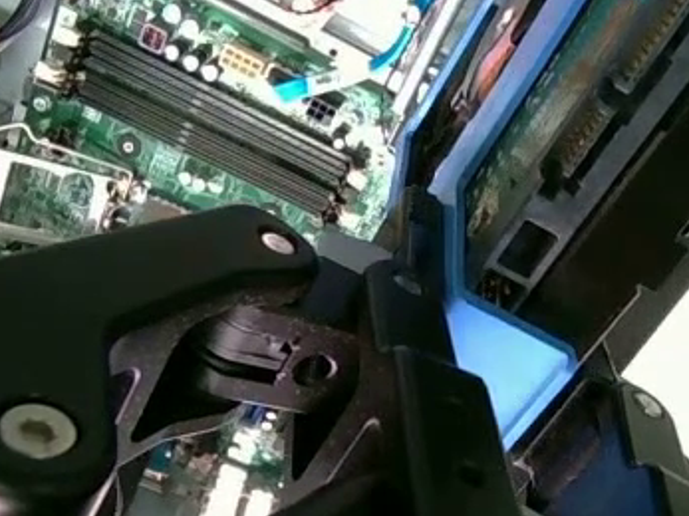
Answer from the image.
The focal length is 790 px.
- How much distance lies between point (640, 239) and the blue rail at pixel (495, 352), point to point? Use cm. Format: JSON
- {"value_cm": 3.1}
- Distance of point (596, 262) relative to point (481, 219)? Use cm. Format: JSON
- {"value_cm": 2.5}
- Is it point (42, 475) or point (596, 262) that's farther from the camera? Format: JSON
- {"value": "point (596, 262)"}
- distance camera the blue rail at pixel (495, 352)
Use cm. Format: JSON
- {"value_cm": 13.1}
- I'd like the distance from the camera to point (481, 219). Use cm. Format: JSON
- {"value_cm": 14.7}
